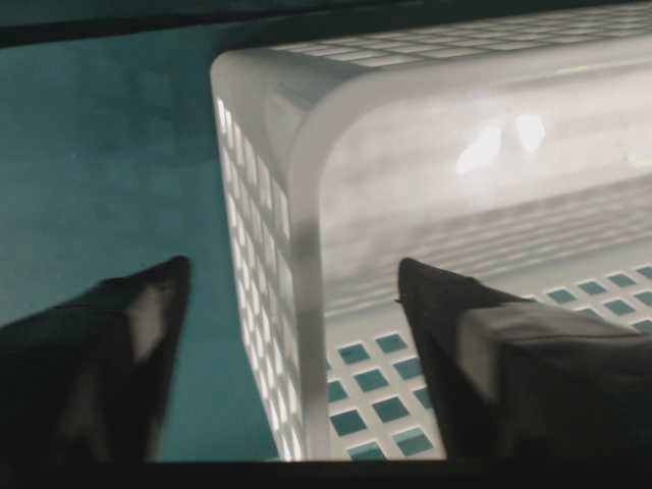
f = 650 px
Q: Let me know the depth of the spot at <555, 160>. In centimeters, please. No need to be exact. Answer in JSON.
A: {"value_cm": 28}
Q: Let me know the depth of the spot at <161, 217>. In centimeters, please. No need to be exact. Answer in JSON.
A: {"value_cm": 23}
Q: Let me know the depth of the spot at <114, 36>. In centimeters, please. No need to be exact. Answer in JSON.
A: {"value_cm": 20}
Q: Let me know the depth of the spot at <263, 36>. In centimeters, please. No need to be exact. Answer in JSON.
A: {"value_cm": 22}
